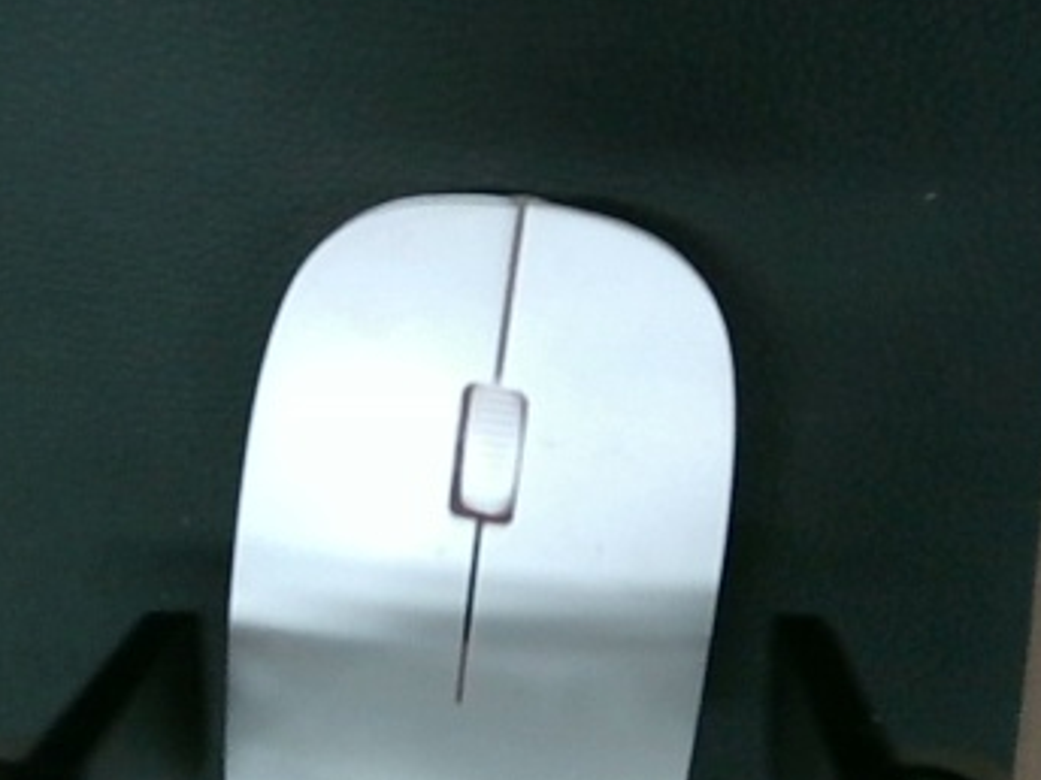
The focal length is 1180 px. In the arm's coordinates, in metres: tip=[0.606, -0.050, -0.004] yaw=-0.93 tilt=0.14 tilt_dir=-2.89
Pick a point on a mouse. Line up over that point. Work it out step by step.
Mouse: at (479, 563)
Where the gripper would land: (483, 697)
Error right in the image ≈ 0.003 m
Error up in the image ≈ 0.032 m
Image right, in the arm's axes = (cos(yaw), sin(yaw)) = (cos(-0.93), sin(-0.93)) = (0.598, -0.802)
Image up, in the arm's axes = (-sin(yaw), cos(yaw)) = (0.802, 0.598)
Move = error right × image right + error up × image up = 0.003 × (0.598, -0.802) + 0.032 × (0.802, 0.598) = (0.027, 0.017) m
Target = tip + move = (0.606, -0.050) + (0.027, 0.017) = (0.633, -0.033) m
Length of the move = √(0.027² + 0.017²) = 0.032 m
Lined up before the move (within 0.02 m)? 0.032 ≥ 0.02, so no
